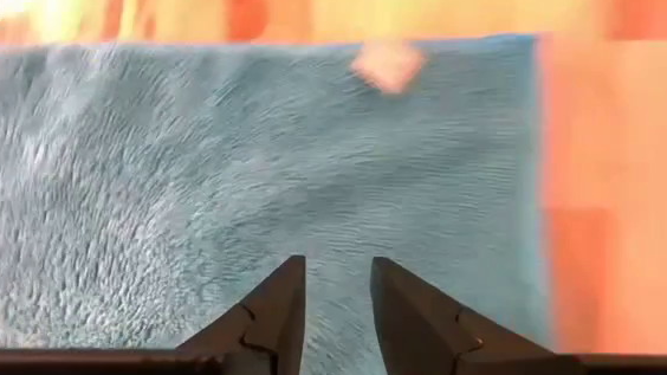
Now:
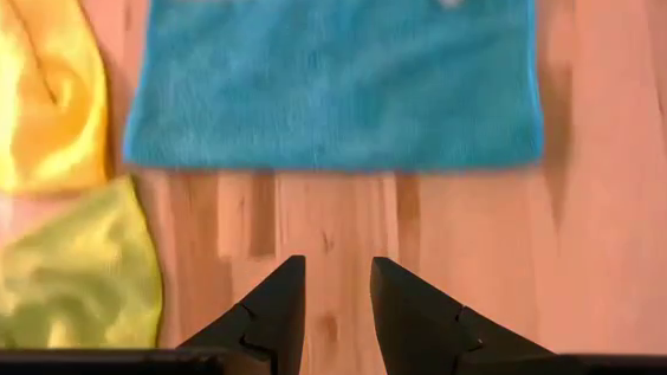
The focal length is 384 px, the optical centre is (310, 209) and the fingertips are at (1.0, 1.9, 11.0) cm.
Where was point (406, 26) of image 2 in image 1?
[314, 118]
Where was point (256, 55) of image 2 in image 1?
[58, 149]
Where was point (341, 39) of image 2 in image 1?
[201, 133]
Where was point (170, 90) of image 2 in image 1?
out of view
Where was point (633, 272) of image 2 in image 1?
out of view
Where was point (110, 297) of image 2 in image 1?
out of view
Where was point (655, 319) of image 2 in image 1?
out of view
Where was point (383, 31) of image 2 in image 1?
[275, 123]
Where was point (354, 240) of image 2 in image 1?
out of view
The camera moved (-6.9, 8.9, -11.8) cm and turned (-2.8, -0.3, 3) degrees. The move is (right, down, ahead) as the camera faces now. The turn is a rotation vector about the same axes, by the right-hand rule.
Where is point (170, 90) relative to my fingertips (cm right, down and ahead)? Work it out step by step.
In image 1: out of view, so can't triangulate
Depth by eye ≈ 31.1 cm
Right of the camera = (x - centre x) * depth / focal length = (170 - 310) * 31.1 / 384 = -11.3 cm
Down from the camera = (y - centre y) * depth / focal length = (90 - 209) * 31.1 / 384 = -9.6 cm
Offset = (right, down, depth) - fingertips = (-11.3, -9.6, 31.1) - (1.0, 1.9, 11.0) = (-12.3, -11.5, 20.1) cm
Between the fingers? no
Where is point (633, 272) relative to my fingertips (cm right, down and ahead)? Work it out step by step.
In image 1: out of view, so can't triangulate
Depth by eye ≈ 25.1 cm
Right of the camera ≈ 21.4 cm
Down from the camera ≈ 4.2 cm
Offset = (right, down, depth) - fingertips = (21.4, 4.2, 25.1) - (1.0, 1.9, 11.0) = (20.4, 2.3, 14.1) cm
Between the fingers? no
